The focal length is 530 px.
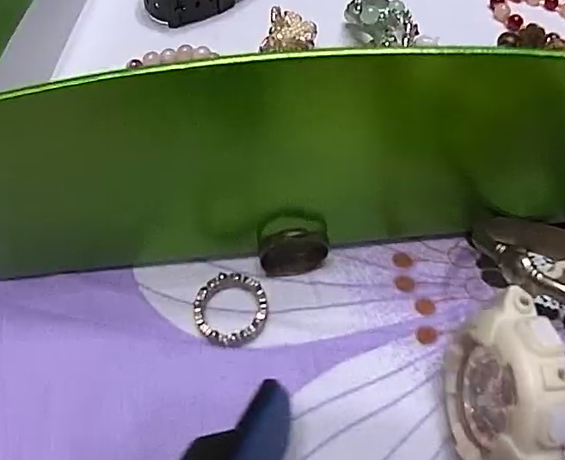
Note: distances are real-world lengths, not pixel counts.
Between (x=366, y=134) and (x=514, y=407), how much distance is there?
7.0cm

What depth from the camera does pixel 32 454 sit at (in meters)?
0.133

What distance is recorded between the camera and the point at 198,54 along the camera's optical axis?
0.217 m

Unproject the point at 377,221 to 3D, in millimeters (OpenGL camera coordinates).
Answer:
(28, 2, -153)

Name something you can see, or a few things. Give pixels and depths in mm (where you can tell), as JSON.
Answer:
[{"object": "gold charm", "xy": [291, 27], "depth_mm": 208}, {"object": "dark ring", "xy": [295, 243]}, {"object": "studded ring", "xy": [230, 310]}, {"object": "red bead bracelet", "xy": [551, 3]}, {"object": "pink bead bracelet", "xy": [175, 56]}]

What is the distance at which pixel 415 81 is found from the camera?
0.356 feet

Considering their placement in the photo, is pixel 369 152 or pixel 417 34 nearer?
pixel 369 152

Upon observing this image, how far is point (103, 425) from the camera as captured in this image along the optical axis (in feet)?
0.449

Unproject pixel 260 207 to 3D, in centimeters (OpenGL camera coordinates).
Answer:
(-0.6, 0.6, -14.4)

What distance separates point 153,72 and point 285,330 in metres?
0.080

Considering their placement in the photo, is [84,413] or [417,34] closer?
[84,413]

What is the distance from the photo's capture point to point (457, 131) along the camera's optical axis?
12.2cm

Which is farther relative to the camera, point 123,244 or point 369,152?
point 123,244

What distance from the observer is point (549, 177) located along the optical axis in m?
0.139

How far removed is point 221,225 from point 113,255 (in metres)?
0.038

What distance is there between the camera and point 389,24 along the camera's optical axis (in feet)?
0.696

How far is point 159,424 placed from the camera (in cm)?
13.6

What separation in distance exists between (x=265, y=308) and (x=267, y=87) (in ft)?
0.216
